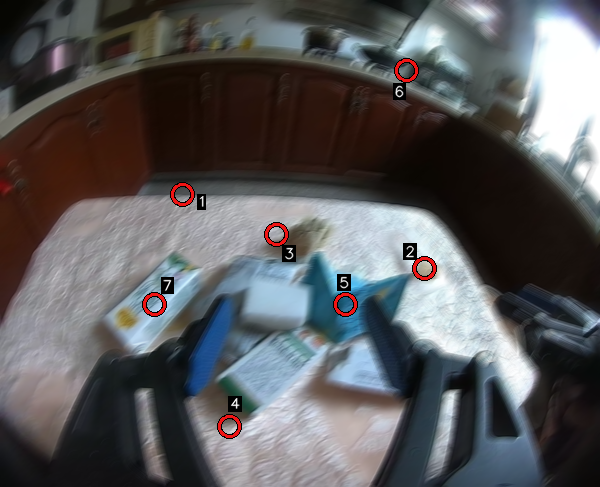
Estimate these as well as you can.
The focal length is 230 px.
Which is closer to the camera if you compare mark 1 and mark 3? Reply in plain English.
It looks like mark 3 is nearer.
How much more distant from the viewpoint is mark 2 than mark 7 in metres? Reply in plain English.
0.140 m more distance.
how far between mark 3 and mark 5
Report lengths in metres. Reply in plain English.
Straight line: 0.171 m.
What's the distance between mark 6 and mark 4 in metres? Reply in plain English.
I get 2.261 m.
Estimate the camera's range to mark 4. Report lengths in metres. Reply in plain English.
The depth is 0.160 m.
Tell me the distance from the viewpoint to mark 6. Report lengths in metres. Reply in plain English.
Estimated at 1.357 m.
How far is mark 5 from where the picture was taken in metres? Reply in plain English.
Somewhere near 0.219 m.
